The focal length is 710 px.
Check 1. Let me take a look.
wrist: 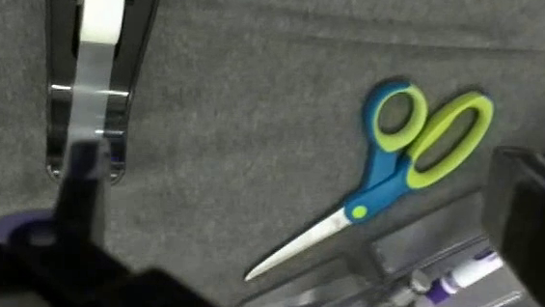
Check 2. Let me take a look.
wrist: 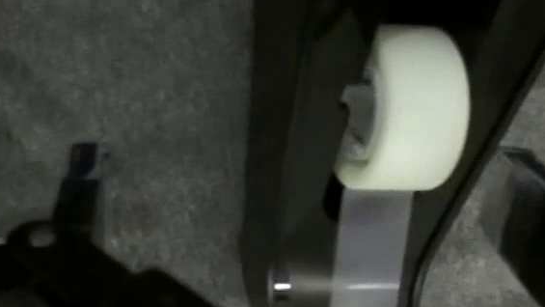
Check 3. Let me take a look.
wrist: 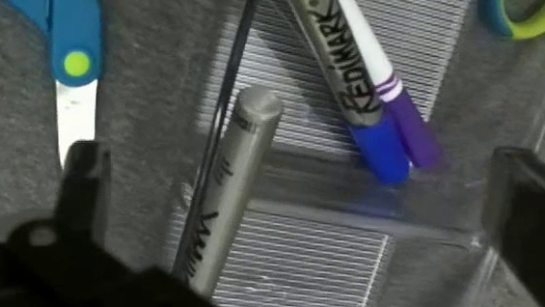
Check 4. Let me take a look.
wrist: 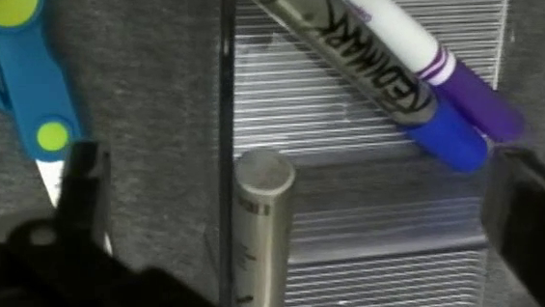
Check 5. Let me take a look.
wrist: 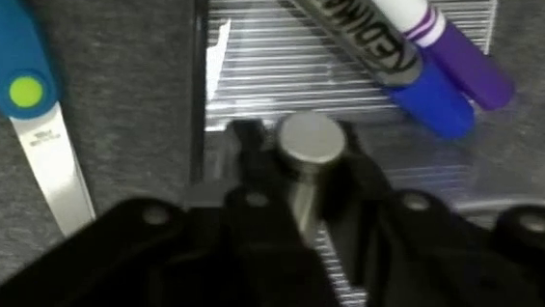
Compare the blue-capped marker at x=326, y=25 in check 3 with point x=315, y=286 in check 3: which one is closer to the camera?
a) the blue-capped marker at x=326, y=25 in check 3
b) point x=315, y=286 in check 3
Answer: a)
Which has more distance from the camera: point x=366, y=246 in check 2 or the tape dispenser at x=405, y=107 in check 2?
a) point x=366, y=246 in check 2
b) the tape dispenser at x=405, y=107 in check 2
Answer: a)
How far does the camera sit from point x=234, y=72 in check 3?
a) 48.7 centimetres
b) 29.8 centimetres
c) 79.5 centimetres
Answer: b)
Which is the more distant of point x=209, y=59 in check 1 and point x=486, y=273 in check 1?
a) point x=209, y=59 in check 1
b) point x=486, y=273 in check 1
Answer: b)
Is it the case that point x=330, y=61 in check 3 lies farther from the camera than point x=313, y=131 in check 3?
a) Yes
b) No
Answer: b)
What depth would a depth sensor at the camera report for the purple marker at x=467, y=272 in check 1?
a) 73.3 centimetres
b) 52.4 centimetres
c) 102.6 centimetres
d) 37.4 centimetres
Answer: b)
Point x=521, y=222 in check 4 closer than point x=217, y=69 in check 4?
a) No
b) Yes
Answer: b)
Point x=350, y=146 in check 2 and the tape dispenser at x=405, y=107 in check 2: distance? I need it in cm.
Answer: 2.2 centimetres
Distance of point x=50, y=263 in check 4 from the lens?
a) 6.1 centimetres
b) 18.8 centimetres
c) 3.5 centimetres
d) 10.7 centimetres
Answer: d)
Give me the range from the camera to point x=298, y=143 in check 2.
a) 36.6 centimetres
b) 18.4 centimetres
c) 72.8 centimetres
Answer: b)
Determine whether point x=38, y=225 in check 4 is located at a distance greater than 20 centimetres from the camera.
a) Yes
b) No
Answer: b)
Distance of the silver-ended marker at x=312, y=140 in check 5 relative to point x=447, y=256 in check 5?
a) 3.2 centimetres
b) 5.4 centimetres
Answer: b)
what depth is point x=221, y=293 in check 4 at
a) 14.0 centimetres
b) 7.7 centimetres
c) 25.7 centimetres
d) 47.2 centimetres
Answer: c)
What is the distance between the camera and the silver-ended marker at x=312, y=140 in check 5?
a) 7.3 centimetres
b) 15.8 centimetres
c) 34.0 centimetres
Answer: b)
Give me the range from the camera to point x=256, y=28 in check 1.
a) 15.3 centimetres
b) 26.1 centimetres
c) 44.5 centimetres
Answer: c)
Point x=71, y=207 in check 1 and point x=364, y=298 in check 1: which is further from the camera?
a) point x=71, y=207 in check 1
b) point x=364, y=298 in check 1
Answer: b)
